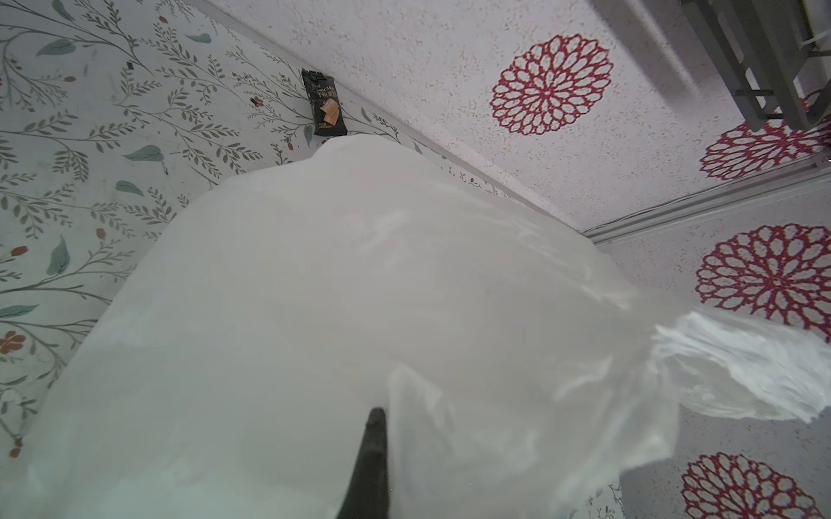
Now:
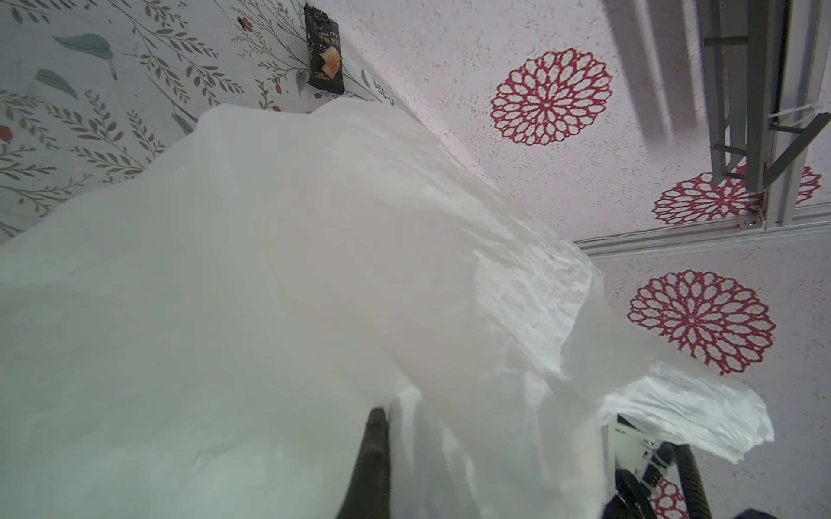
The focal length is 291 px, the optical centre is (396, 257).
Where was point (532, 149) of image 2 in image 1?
[544, 137]
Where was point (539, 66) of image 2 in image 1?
[529, 60]
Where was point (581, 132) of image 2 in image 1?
[592, 109]
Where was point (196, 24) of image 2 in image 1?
[219, 114]
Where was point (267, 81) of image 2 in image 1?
[280, 142]
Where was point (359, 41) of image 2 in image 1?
[357, 84]
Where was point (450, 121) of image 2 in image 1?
[454, 131]
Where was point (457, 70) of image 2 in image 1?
[450, 85]
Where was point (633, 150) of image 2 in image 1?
[655, 113]
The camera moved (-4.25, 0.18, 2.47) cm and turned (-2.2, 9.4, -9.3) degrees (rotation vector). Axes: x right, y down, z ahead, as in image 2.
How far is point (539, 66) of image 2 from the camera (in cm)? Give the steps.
In image 1: (529, 60)
Lens distortion: small, but non-square pixels can throw off triangulation
Depth by eye ≈ 42.8 cm
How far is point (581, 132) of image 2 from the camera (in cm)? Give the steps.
In image 1: (592, 109)
Lens distortion: small, but non-square pixels can throw off triangulation
Depth by eye ≈ 50.8 cm
